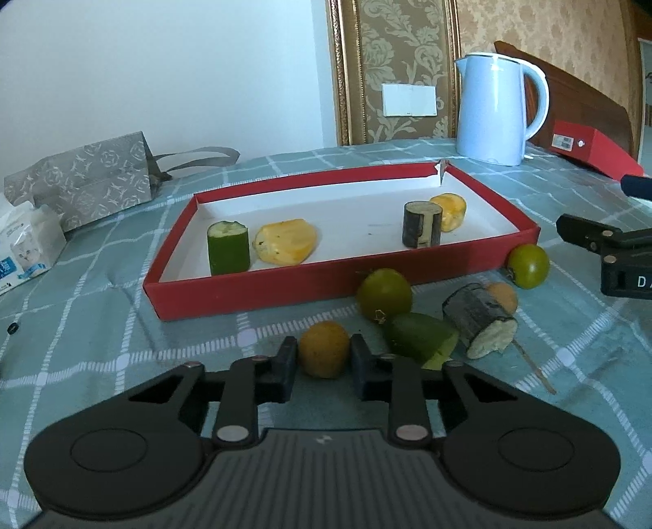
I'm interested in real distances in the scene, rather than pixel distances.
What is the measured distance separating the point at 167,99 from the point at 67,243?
0.442m

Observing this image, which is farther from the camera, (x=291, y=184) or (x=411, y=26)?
(x=411, y=26)

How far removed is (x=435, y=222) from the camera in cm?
24.1

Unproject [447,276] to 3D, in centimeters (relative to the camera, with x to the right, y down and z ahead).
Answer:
(9.3, 0.4, 21.7)

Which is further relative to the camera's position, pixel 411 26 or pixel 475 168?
pixel 411 26

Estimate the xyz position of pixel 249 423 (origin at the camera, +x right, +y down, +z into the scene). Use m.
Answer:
(-0.018, 0.036, 0.064)

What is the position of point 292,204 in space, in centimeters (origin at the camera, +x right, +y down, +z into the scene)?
(-3.7, -7.9, 35.5)

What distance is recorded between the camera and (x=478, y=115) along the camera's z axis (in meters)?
0.493

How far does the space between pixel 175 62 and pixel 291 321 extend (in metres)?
0.721

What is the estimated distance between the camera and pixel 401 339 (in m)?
0.149

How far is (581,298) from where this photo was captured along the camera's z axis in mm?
185

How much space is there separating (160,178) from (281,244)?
1.456 ft

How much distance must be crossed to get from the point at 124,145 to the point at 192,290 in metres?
0.355

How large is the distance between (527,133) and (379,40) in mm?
421

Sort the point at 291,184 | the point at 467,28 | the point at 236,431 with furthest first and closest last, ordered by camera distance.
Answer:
the point at 467,28
the point at 291,184
the point at 236,431

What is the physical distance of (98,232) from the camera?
0.360 meters

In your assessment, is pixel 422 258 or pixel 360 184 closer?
pixel 422 258

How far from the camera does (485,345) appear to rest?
15.0cm

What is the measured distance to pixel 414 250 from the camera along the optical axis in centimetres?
19.7

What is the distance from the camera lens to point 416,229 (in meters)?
0.246

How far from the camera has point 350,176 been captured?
358mm

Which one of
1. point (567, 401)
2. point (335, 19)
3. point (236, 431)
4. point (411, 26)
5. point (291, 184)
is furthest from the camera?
point (411, 26)

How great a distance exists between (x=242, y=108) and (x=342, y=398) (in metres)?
0.732
